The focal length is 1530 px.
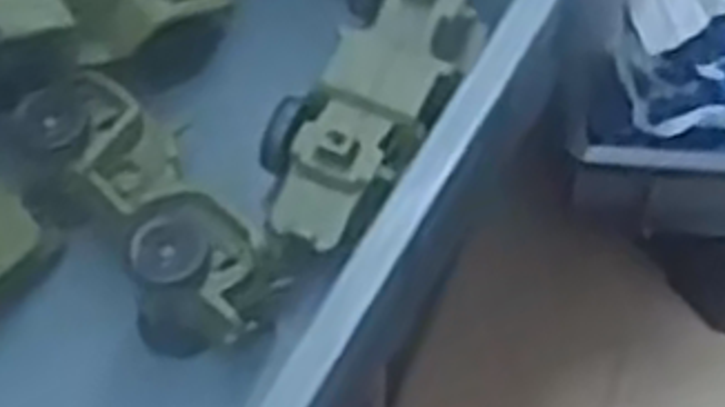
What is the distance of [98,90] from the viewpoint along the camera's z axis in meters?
0.86

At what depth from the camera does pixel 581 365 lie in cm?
165.5

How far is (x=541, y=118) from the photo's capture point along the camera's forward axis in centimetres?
156.9

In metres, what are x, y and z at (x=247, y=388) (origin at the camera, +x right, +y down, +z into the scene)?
(-0.064, 0.103, 0.849)

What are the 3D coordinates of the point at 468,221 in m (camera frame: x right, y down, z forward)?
(0.107, 0.018, 1.563)

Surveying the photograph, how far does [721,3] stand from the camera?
1655 mm

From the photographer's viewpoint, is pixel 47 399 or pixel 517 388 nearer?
pixel 47 399

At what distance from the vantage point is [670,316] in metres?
1.70

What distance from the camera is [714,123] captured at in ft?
5.15

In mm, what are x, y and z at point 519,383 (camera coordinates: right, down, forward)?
(165, 190, 1617)

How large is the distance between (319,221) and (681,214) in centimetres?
75.2

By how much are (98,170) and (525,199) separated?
0.83 metres

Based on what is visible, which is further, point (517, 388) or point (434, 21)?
point (517, 388)

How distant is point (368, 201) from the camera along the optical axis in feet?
2.78

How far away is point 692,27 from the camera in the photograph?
5.198ft

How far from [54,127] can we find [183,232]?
10.9 centimetres

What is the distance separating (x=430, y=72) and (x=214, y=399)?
222 mm

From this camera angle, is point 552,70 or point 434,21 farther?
point 552,70

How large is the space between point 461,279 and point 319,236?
751mm

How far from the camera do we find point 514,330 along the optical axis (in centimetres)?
161.1

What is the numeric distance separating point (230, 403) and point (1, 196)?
0.17 metres
